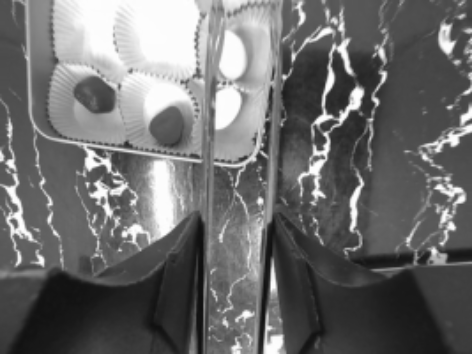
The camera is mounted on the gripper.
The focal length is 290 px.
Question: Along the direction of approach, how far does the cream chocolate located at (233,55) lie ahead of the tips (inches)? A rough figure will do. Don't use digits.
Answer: six inches

